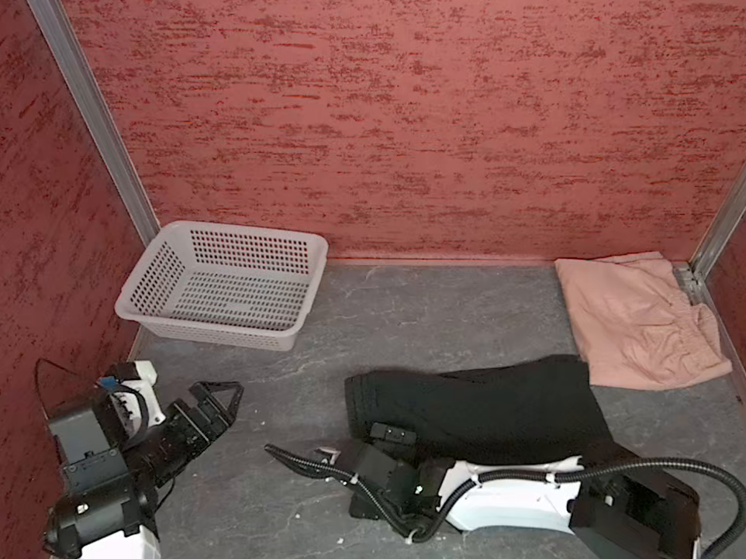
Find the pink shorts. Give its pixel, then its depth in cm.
(635, 326), 110.2 cm
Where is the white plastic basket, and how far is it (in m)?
(246, 285), 1.188 m
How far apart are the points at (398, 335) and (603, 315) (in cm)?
40.9
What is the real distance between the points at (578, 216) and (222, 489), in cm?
85.8
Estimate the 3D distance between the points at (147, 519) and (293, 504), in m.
0.41
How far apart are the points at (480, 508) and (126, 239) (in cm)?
90.8
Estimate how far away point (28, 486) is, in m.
0.83
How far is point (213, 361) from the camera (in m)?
1.07
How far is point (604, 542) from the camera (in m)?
0.49
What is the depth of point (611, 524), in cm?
48.0
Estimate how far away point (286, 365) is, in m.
1.06
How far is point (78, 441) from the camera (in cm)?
54.2
